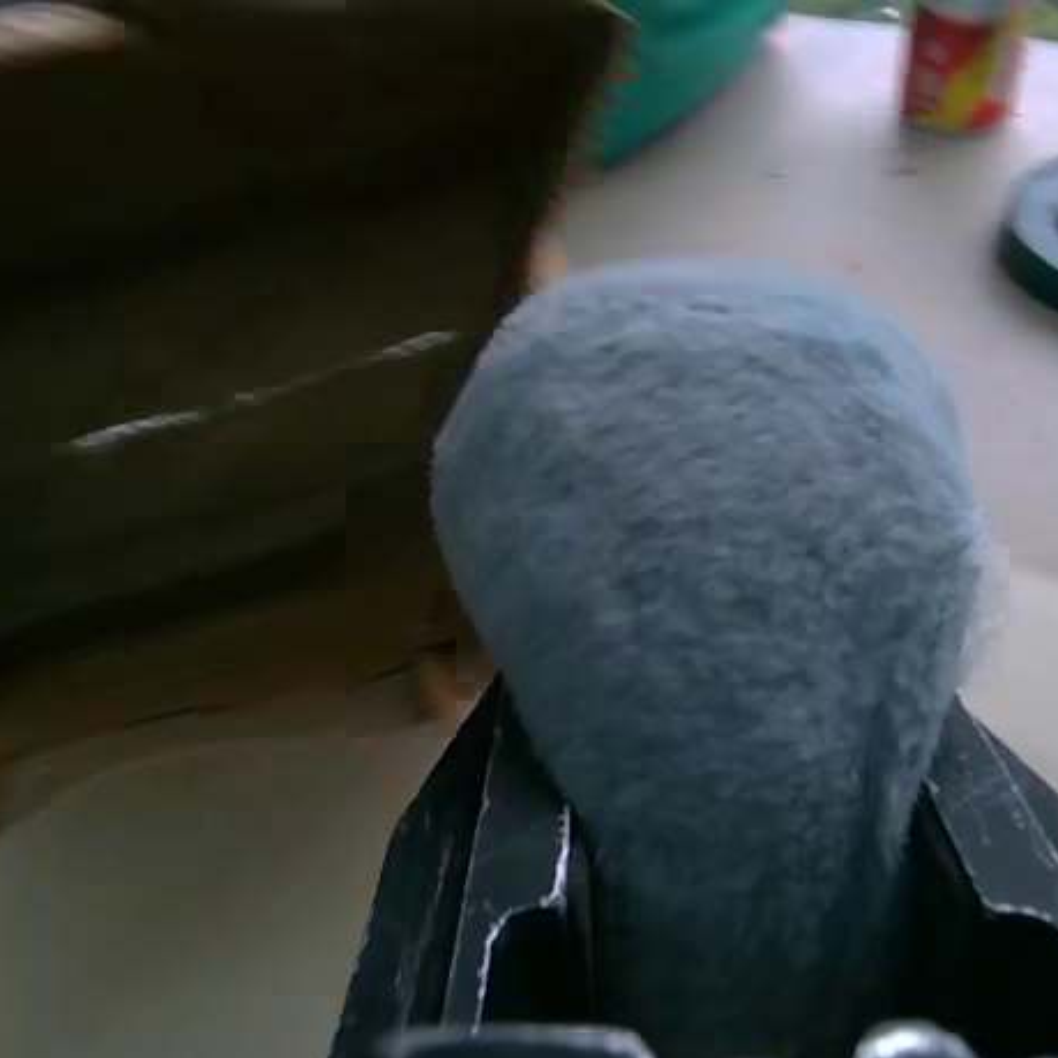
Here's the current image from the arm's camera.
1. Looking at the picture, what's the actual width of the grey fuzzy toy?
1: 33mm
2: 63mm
1
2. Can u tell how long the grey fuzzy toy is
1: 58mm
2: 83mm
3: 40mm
1
